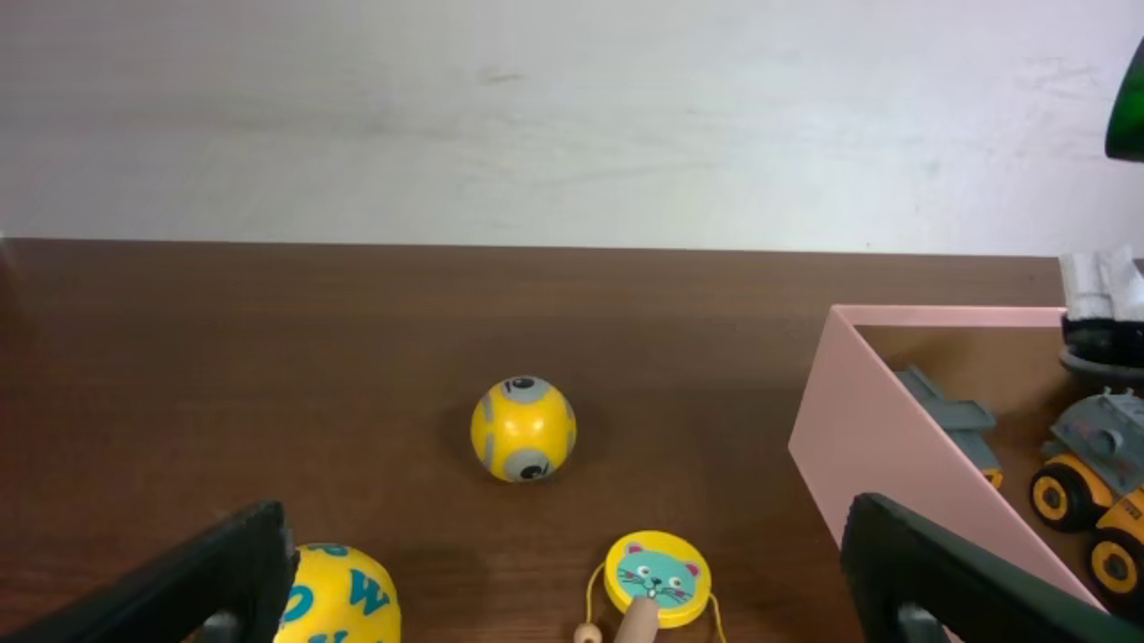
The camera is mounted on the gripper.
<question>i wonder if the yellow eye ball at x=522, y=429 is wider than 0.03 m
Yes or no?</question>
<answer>yes</answer>
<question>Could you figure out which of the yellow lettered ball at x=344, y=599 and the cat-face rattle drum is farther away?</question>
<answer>It's the cat-face rattle drum.</answer>
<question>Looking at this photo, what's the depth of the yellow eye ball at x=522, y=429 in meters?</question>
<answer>The yellow eye ball at x=522, y=429 sits about 0.305 m away.</answer>
